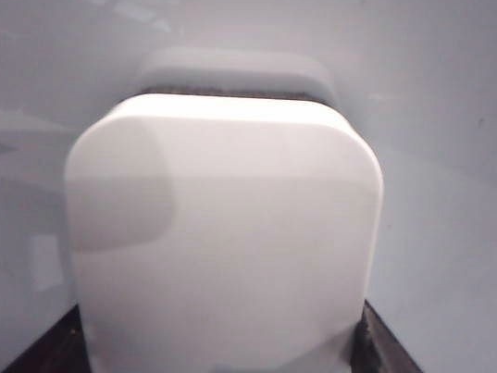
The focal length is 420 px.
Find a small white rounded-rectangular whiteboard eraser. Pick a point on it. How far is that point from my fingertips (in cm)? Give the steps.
Where the fingertips would meet: at (226, 313), depth ≈ 9.6 cm
Small white rounded-rectangular whiteboard eraser: at (224, 213), depth ≈ 7.7 cm
Forward = object depth - fingertip depth = 7.7 - 9.6 = -1.9 cm
Right of the fingertips ≈ 0.1 cm
Down from the fingertips ≈ -2.6 cm
Distance = √(forward² + right² + down²) = √((-1.9)² + 0.1² + (-2.6)²) = 3.2 cm
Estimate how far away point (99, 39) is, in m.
0.091
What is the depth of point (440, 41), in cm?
10.1
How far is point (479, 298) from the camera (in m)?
0.133
